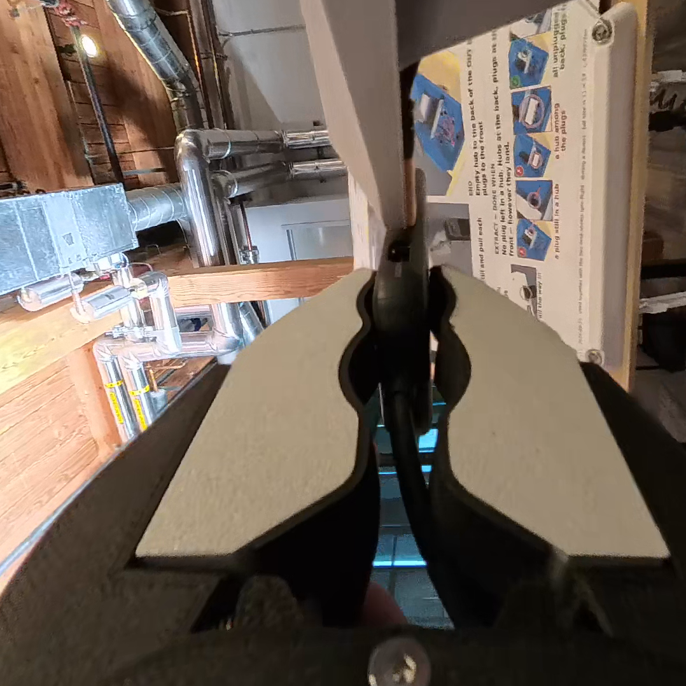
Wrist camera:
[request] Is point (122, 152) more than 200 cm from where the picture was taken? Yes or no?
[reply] Yes.
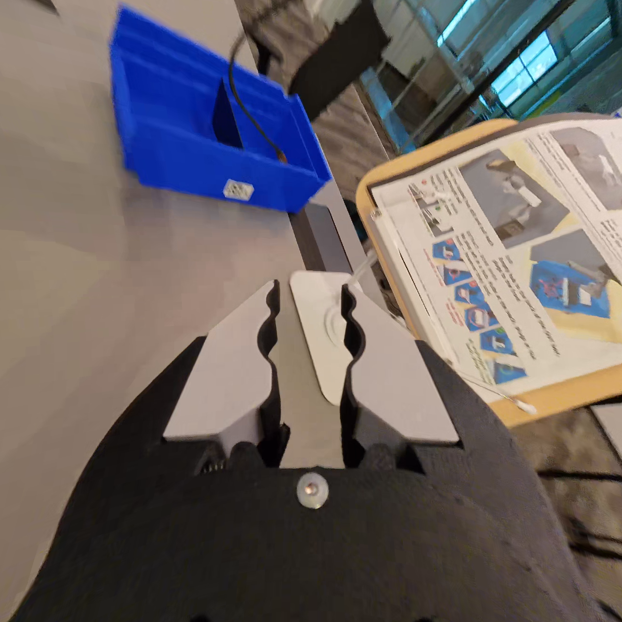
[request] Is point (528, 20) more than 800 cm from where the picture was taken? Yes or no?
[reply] No.
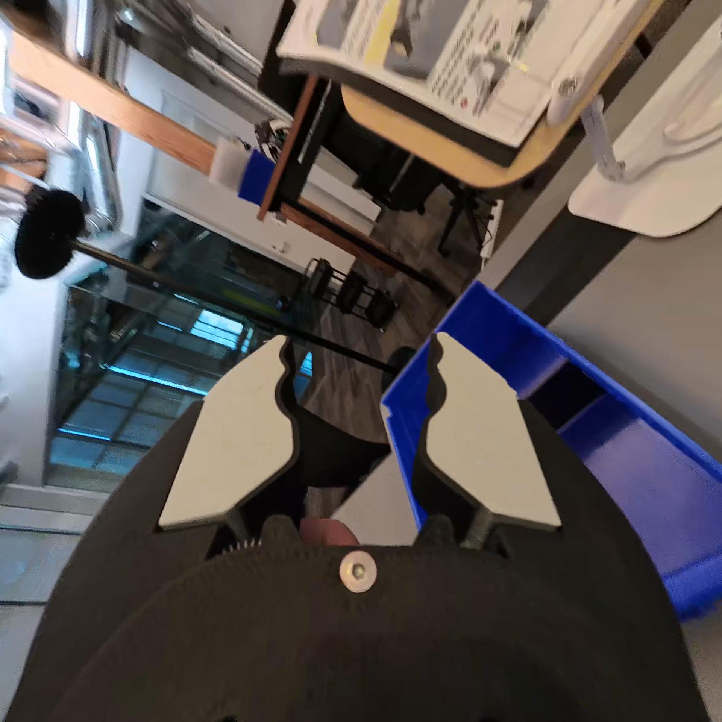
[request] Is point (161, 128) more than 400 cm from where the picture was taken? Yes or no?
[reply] No.
